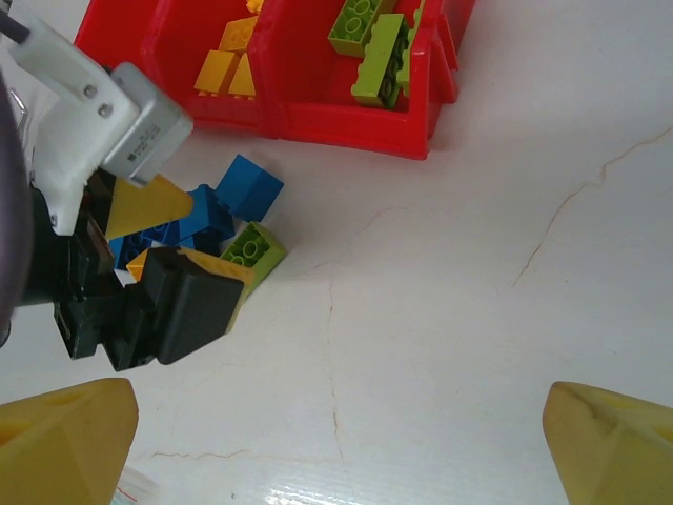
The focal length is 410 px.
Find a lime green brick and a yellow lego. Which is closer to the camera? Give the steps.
Lime green brick: pixel (256, 249), depth: about 32.3 cm
Yellow lego: pixel (218, 68), depth: about 35.8 cm
Compare the depths: 32.3 < 35.8
Closer to the camera: lime green brick
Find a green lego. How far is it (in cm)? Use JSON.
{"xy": [349, 37], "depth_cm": 32.0}
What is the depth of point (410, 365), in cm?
26.3
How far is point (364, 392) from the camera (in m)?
0.27
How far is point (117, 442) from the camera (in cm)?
8.8
